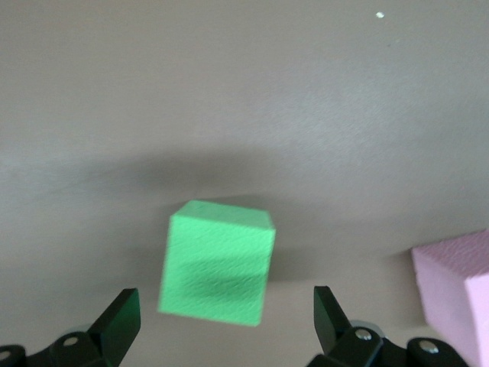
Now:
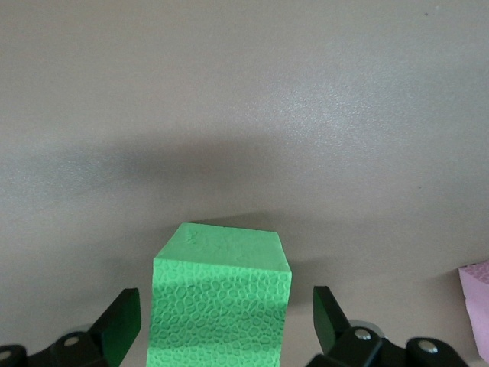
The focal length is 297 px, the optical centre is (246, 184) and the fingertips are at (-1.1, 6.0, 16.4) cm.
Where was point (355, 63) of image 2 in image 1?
[334, 80]
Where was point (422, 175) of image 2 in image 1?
[384, 170]
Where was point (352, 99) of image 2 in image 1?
[330, 107]
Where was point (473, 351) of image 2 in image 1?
[420, 318]
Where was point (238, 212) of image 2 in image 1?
[235, 194]
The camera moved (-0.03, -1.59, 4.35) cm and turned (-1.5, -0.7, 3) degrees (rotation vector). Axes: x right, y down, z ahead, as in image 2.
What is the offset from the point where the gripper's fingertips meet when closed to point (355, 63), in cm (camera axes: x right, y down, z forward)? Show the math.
In image 1: (334, 80)
Lens distortion: small
With the camera's turn undone = (334, 80) rotated by (1.5, 0.7, -3) degrees = (333, 66)
Disparity in x = 333 − 355 = -22 px
Pixels from centre = 333 − 246 = 87 px
Depth = (focal length × move right − pixels from centre × move ahead) / disparity = (297 × (-0.03) − 87 × 4.35) / (-22) = (-8.91 − 378.45) / (-22) = -387.36 / (-22) = 17.6 cm
Right of the camera = (x − centre x) × depth / focal length = (355 − 246) × 17.6 / 297 = 6.5 cm
Down from the camera = (y − centre y) × depth / focal length = (63 − 184) × 17.6 / 297 = -7.2 cm
Offset = (right, down, depth) − fingertips = (6.5, -7.2, 17.6) − (-1.1, 6.0, 16.4) = (7.6, -13.2, 1.2) cm
If I closed now, would that point be between the fingertips? no
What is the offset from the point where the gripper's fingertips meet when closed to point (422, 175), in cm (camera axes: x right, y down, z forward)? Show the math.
In image 1: (384, 170)
Lens distortion: small
With the camera's turn undone = (384, 170) rotated by (1.5, 0.7, -3) degrees = (388, 155)
Disparity in x = 388 − 422 = -34 px
Pixels from centre = 388 − 246 = 142 px
Depth = (focal length × move right − pixels from centre × move ahead) / disparity = (297 × (-0.03) − 142 × 4.35) / (-34) = (-8.91 − 617.7) / (-34) = -626.61 / (-34) = 18.4 cm
Right of the camera = (x − centre x) × depth / focal length = (422 − 246) × 18.4 / 297 = 10.9 cm
Down from the camera = (y − centre y) × depth / focal length = (175 − 184) × 18.4 / 297 = -0.6 cm
Offset = (right, down, depth) − fingertips = (10.9, -0.6, 18.4) − (-1.1, 6.0, 16.4) = (12.0, -6.6, 2.0) cm
If I closed now, would that point be between the fingertips? no
